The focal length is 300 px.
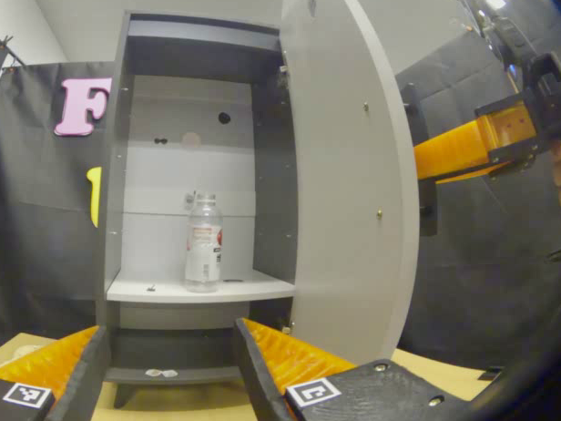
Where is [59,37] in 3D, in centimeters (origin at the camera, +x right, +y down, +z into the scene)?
(-217.9, -212.9, 190.0)

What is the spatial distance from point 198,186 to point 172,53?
1.360 feet

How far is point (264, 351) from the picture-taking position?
0.127 m

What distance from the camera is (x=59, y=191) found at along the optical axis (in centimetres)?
85.1

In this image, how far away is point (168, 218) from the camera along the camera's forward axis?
73.5 centimetres

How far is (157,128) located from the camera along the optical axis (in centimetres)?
73.5

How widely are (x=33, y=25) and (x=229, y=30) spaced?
250.1 cm

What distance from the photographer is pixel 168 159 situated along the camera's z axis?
2.444 feet

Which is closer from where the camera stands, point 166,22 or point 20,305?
point 166,22

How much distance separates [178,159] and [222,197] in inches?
6.78

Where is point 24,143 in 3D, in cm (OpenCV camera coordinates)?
(-101.3, -29.2, 80.2)

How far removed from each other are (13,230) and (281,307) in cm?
96.5

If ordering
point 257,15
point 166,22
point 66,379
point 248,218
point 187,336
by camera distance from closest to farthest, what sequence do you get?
point 66,379 → point 166,22 → point 187,336 → point 248,218 → point 257,15

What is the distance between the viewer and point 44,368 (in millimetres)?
75

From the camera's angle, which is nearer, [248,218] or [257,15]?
[248,218]

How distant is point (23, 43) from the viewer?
127.3 cm

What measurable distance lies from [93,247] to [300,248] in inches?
29.96

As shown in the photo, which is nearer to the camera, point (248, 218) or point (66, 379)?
point (66, 379)

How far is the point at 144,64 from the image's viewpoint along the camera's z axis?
0.632m

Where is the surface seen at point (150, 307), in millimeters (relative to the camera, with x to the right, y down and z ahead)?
(-311, 300, 671)

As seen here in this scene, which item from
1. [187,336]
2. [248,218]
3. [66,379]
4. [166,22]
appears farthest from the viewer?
[248,218]

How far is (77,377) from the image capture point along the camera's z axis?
7.9cm

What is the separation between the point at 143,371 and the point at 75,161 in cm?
93.4
